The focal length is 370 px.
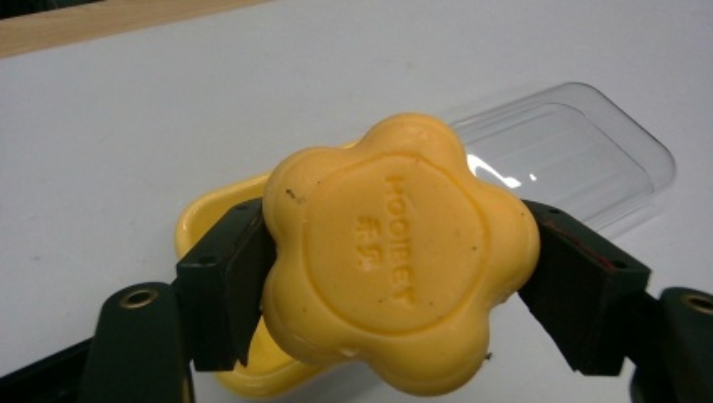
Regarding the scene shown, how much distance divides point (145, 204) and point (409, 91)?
188 millimetres

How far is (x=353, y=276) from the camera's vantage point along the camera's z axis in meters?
0.064

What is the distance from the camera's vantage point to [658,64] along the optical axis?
0.299 meters

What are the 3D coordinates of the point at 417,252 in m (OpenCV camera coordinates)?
(0.011, 0.009, 0.064)

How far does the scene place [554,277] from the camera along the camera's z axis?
0.248ft

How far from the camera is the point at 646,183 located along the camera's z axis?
9.14 inches

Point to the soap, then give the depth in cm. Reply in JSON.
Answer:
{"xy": [396, 259], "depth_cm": 6.4}

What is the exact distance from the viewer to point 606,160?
24.1 cm

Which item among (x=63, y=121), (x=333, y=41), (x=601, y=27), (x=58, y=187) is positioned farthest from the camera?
(x=601, y=27)

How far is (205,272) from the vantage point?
62mm

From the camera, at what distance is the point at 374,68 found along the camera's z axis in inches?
10.94

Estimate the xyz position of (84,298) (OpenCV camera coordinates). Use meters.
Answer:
(-0.133, 0.047, 0.177)

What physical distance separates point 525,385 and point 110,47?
13.83 inches

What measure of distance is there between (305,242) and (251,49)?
26.1cm

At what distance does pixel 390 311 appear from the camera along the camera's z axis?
6.2 centimetres

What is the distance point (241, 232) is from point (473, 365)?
0.162 feet

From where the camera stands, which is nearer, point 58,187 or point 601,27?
point 58,187
